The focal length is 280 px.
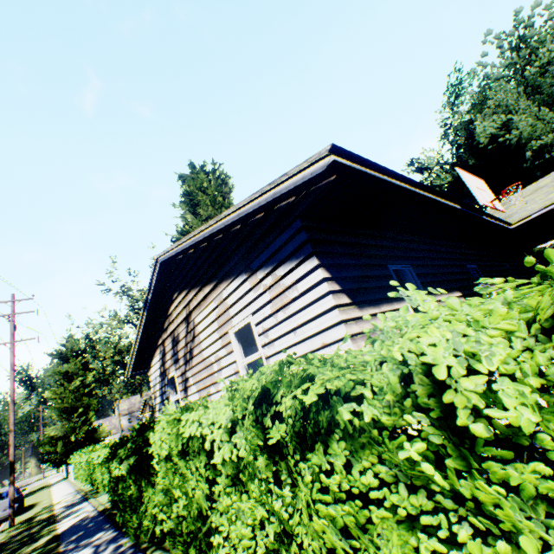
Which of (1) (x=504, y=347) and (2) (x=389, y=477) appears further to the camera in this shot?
(2) (x=389, y=477)

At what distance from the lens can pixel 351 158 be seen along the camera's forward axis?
364 cm

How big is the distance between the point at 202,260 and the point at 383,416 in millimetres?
6493

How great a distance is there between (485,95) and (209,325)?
2843cm

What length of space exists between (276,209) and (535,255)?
4055 centimetres

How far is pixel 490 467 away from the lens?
122 cm

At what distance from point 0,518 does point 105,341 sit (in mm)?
43774

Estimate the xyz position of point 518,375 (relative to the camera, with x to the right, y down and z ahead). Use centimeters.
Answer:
(100, 41, 115)

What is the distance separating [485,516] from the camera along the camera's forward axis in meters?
1.43

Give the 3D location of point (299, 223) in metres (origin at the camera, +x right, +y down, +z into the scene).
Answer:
(0.37, -0.89, 4.61)

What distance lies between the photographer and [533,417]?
1097 millimetres

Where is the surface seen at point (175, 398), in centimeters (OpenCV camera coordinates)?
(-343, 411, 935)

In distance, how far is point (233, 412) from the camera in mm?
2906

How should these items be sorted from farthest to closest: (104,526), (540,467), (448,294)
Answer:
(104,526), (448,294), (540,467)

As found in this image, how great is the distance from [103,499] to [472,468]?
53.7 feet

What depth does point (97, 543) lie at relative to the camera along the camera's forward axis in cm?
670

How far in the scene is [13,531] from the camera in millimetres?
11750

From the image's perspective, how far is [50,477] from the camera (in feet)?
146

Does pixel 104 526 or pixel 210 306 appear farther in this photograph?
pixel 104 526

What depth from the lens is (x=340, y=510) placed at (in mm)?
1820

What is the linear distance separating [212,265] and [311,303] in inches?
134

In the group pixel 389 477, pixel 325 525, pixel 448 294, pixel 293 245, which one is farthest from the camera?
pixel 448 294
